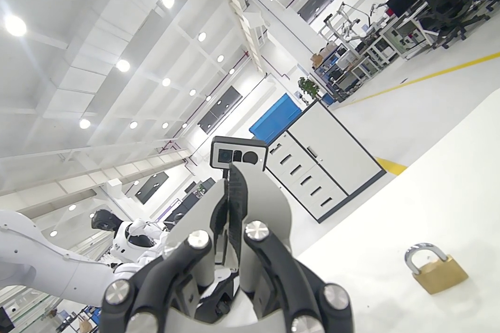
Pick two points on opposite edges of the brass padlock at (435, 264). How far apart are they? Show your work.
True size ≈ 4.2 cm
Opposite edges: (418, 281), (447, 255)
Size in the image = √((447 - 418)² + (281 - 255)²) = 39 px
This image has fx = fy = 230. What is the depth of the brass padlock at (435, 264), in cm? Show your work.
Depth = focal length · true size / size in the image = 230 · 4.2 / 39 = 24.8 cm
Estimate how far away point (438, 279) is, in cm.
23.2
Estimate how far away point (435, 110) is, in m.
2.08
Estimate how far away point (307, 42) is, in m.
5.36
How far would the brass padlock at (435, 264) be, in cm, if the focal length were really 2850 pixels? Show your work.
Depth = focal length · true size / size in the image = 2850 · 4.2 / 39 = 306.9 cm
